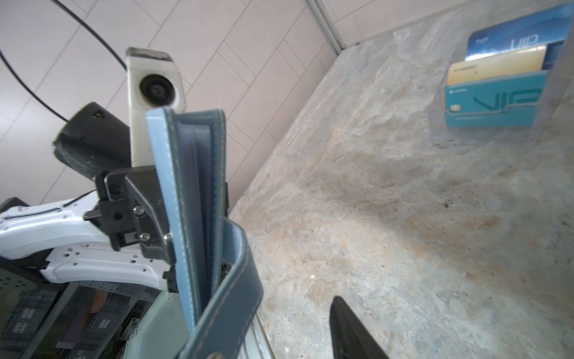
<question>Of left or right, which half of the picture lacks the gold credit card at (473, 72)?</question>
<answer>left</answer>
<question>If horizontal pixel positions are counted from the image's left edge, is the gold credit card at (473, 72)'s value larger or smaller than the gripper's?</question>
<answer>larger</answer>
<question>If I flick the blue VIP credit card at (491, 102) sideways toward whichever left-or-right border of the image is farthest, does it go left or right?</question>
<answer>left</answer>
